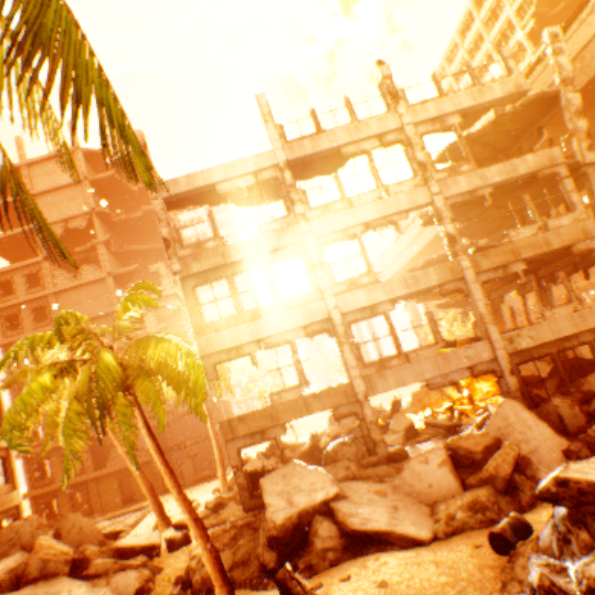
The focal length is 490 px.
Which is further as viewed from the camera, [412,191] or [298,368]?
[412,191]

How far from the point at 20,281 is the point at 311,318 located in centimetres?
3340

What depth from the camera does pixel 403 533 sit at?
12144mm

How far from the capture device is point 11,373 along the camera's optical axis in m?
38.6

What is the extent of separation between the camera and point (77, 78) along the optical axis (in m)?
4.16

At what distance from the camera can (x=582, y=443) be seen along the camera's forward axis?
13618 mm

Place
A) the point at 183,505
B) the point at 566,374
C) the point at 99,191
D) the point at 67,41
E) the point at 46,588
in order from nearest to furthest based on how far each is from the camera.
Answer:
the point at 67,41 → the point at 183,505 → the point at 46,588 → the point at 566,374 → the point at 99,191

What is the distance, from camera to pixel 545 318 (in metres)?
18.1

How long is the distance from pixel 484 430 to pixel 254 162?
12164 mm

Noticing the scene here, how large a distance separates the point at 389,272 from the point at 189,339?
121 ft

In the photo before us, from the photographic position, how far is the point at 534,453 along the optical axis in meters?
14.4

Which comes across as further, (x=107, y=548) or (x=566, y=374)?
(x=566, y=374)

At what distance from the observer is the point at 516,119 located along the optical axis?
71.0 feet

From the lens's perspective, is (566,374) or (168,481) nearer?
(168,481)

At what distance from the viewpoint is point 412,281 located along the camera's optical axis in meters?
18.0

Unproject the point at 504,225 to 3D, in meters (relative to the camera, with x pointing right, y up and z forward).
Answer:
(10.40, 3.72, 26.04)

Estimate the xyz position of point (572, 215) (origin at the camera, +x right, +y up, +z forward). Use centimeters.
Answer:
(995, 300, 1889)

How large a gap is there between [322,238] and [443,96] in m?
7.53

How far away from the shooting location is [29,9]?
388cm

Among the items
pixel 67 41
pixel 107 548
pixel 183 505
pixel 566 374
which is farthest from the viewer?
pixel 566 374

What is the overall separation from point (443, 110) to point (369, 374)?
1057cm

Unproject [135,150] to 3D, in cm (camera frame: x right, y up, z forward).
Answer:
(-159, 143, 458)

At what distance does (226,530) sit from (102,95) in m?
14.1
